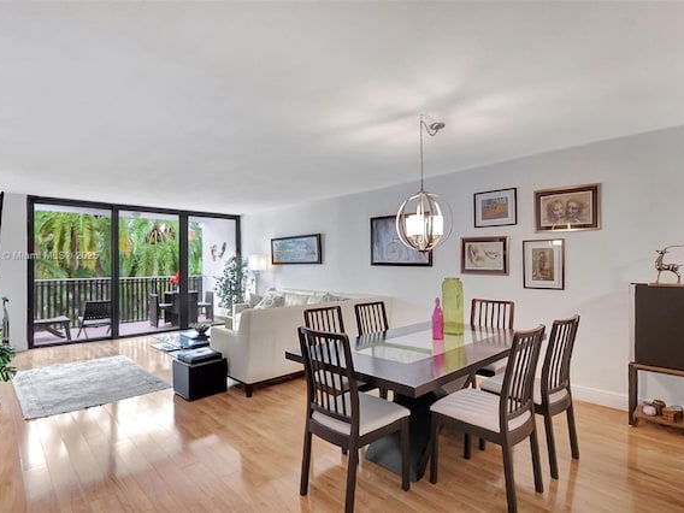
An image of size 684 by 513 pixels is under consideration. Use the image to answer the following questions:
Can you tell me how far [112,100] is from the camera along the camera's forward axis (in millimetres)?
2362

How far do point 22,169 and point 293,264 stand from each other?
4008 millimetres

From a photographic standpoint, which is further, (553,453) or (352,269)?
(352,269)

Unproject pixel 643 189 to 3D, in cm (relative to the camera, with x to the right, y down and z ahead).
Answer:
(257, -57, 330)

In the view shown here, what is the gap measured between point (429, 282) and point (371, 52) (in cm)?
334

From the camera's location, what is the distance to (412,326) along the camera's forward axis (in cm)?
337

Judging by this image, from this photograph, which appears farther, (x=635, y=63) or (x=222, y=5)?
(x=635, y=63)

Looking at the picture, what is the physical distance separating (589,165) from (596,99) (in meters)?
1.19

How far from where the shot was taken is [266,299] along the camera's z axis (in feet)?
20.2

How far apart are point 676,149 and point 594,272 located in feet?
3.80

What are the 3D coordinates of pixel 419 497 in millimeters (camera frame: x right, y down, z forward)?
(442, 1384, 2172)

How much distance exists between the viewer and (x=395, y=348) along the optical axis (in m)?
2.61

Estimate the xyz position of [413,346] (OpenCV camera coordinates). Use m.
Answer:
(0.50, 0.63, 2.67)

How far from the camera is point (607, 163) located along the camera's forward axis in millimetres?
3477

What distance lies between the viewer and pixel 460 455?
265 cm

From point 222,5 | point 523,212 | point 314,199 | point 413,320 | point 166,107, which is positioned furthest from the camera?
point 314,199

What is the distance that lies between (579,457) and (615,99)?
2.43 meters

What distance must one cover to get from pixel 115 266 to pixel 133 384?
3.06 metres

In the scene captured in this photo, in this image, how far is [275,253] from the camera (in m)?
7.21

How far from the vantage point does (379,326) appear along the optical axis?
370cm

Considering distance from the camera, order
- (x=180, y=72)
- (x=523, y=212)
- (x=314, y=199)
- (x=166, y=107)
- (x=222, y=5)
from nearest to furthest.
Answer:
(x=222, y=5), (x=180, y=72), (x=166, y=107), (x=523, y=212), (x=314, y=199)

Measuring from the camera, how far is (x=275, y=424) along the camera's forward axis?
3135 mm
